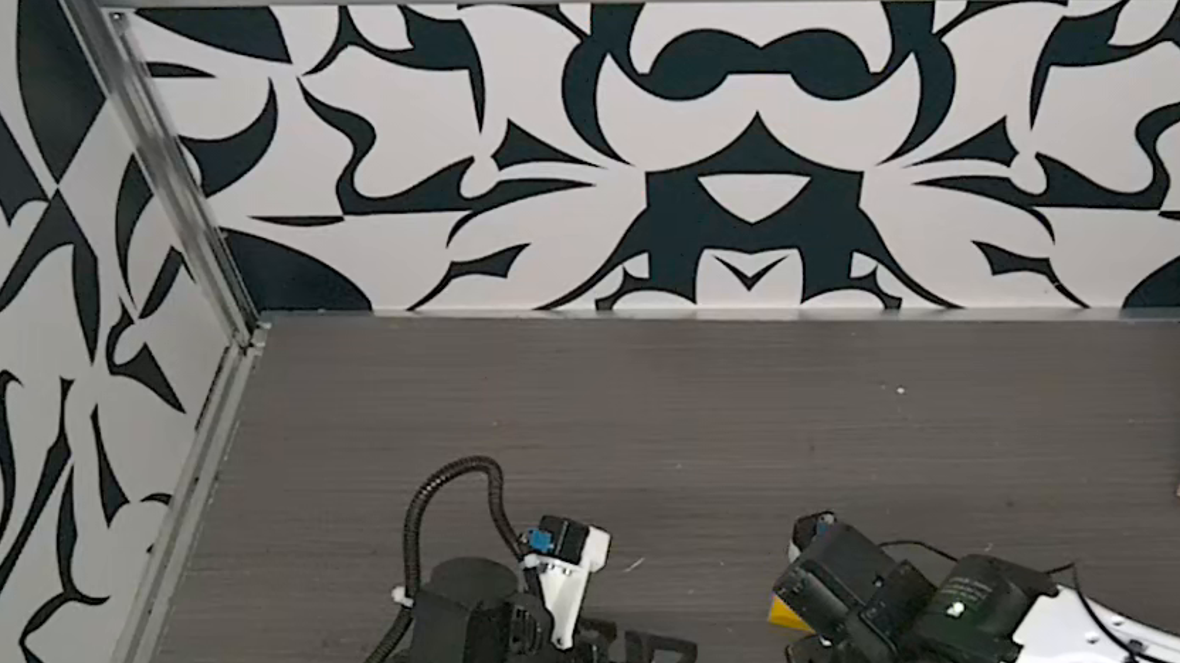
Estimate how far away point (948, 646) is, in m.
0.571
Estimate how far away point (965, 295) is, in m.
1.260
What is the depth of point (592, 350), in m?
1.265
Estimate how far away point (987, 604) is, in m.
0.584
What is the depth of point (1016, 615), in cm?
57.2
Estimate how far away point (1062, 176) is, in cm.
113.1
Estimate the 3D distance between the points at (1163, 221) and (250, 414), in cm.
103.4
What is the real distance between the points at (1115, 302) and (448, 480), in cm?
91.0
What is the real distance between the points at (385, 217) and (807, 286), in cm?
47.9
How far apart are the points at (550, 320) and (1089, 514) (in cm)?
62.6
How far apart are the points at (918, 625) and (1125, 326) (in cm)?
78.7
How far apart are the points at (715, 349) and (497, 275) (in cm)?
26.3
